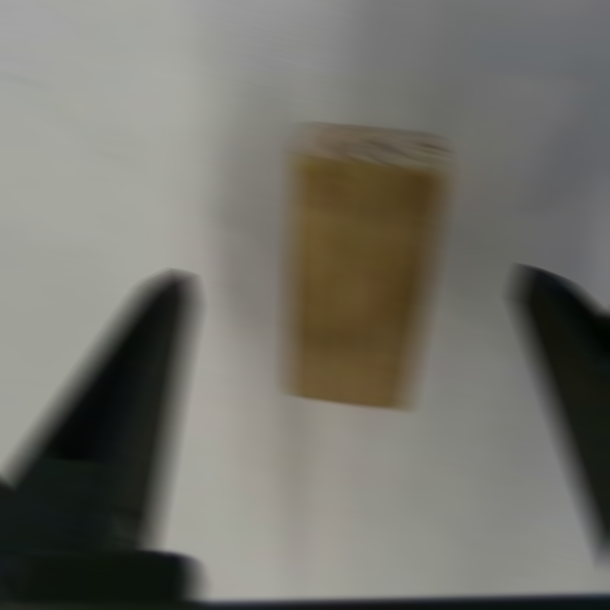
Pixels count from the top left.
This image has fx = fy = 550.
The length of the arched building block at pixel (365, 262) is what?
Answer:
6.2 cm
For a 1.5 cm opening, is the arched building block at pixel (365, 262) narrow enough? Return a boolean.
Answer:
False
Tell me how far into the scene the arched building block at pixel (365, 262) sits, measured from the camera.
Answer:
11.0 cm
